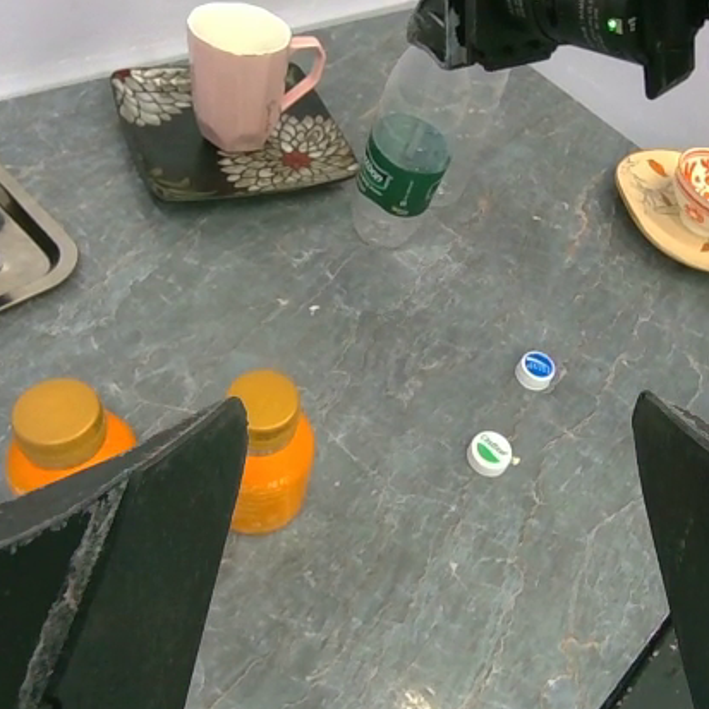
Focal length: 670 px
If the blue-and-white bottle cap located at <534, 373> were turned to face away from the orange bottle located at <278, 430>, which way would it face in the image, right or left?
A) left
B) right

B

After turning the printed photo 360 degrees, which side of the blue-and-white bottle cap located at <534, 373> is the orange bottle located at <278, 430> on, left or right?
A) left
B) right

A

